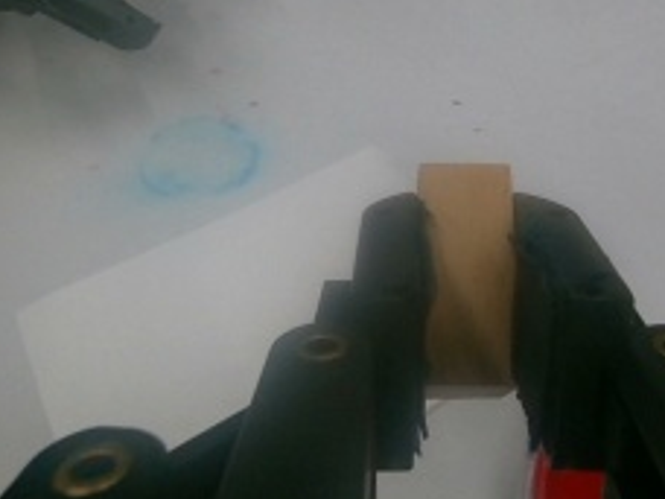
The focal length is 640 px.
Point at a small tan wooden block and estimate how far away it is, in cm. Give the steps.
Position in the image: (462, 191)
Opposite edges: (464, 166), (473, 396)
Size in the image = sqrt((473 - 464)^2 + (396 - 166)^2) = 230 px
Physical size ≈ 3.7 cm
Depth = focal length * physical size / size in the image = 640 * 3.7 / 230 = 10.3 cm
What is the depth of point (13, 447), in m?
0.192
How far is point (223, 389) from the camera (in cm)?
20.4
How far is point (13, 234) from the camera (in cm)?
23.7
